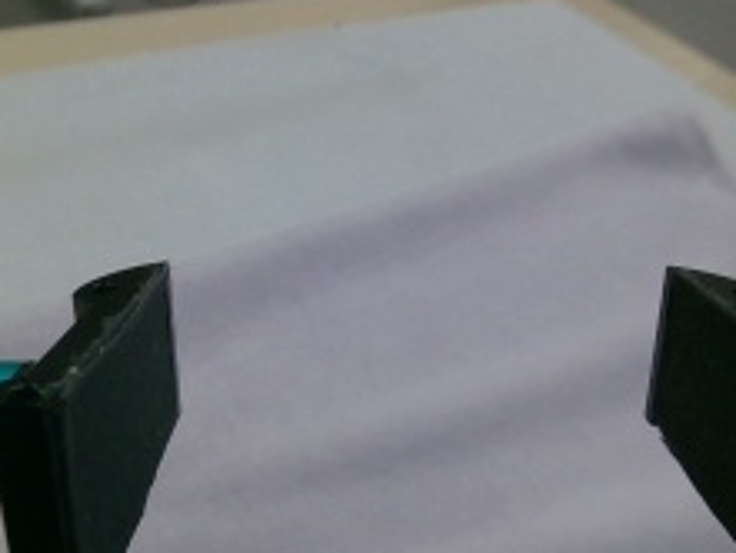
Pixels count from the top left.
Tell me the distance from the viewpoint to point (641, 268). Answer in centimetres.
From the lens, point (641, 268) is about 31.2 cm away.

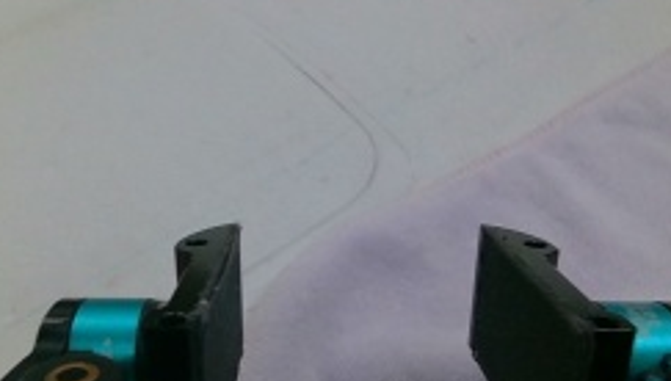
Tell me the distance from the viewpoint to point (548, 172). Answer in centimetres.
From the lens, point (548, 172) is about 18.9 cm away.

